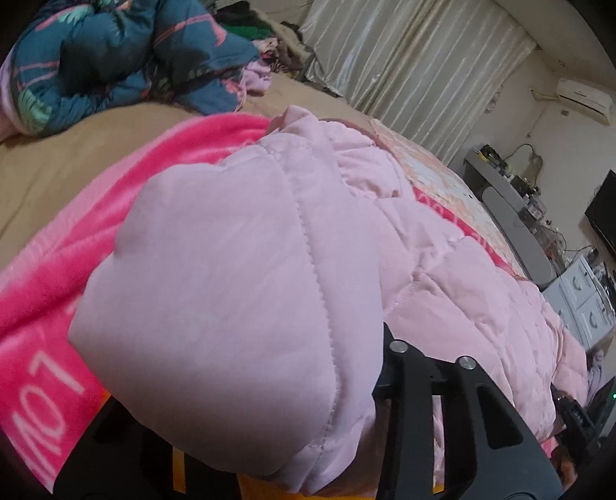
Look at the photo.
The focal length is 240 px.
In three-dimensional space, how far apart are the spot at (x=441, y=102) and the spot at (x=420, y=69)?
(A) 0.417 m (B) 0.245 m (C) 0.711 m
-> (A) 0.417 m
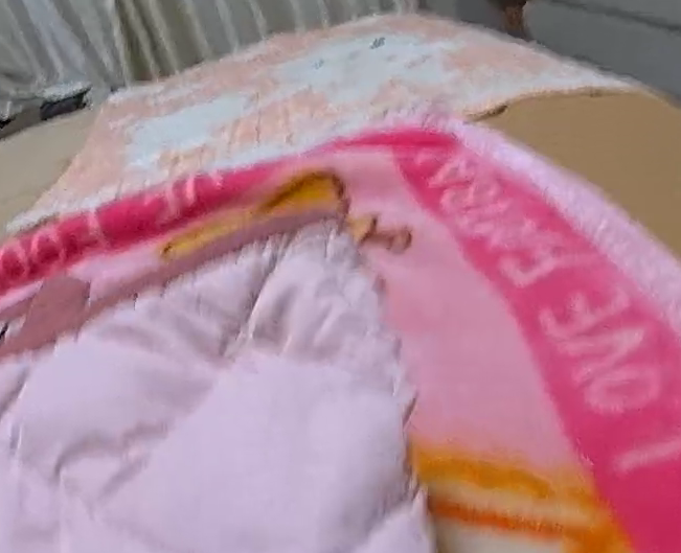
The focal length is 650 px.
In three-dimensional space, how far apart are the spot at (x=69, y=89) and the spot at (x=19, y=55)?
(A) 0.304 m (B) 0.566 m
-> (A) 0.304 m
